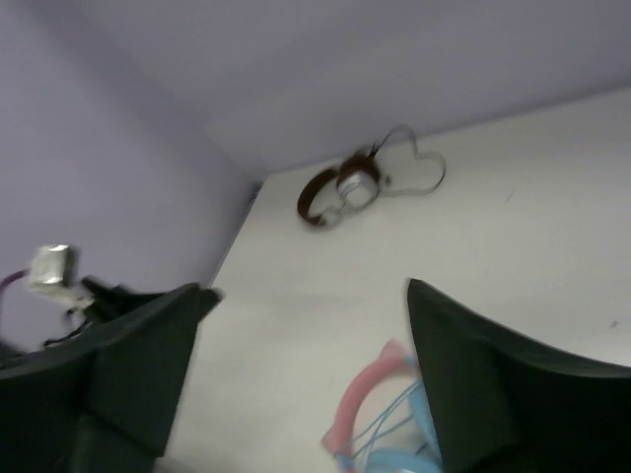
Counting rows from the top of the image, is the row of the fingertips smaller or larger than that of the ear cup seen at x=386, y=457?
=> Smaller
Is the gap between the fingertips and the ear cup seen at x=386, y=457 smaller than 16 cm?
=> No
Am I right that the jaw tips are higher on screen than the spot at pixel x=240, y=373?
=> Yes
